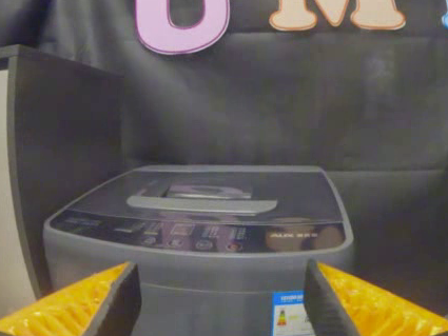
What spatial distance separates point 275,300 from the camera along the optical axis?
1.055 ft

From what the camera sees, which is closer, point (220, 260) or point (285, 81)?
point (220, 260)

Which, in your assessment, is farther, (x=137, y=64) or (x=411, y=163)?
(x=137, y=64)

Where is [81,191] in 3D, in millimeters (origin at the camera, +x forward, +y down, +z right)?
(504, 45, -220)

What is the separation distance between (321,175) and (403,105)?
340 millimetres

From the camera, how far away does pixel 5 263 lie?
1.272 ft

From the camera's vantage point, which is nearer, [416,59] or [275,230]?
[275,230]

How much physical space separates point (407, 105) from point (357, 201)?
28.0cm

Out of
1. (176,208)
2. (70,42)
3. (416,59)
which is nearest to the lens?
(176,208)

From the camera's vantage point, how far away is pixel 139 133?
87.0 cm

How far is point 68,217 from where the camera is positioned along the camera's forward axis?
1.372ft

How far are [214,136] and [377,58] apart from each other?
438 millimetres

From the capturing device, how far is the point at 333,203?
42.7 cm

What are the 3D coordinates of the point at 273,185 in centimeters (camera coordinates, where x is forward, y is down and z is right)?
(51.7, 3.0, 7.4)

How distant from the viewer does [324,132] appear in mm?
750

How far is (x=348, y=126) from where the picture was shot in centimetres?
73.7

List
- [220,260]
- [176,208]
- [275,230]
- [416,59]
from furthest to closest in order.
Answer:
[416,59] > [176,208] > [275,230] > [220,260]

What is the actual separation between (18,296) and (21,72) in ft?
1.139

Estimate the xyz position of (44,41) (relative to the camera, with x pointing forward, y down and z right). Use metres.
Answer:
(0.821, -0.395, -0.513)

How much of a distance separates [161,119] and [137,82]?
0.130 m

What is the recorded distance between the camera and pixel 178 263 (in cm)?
32.9

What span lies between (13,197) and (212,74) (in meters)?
0.568

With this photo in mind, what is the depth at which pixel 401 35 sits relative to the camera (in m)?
0.671
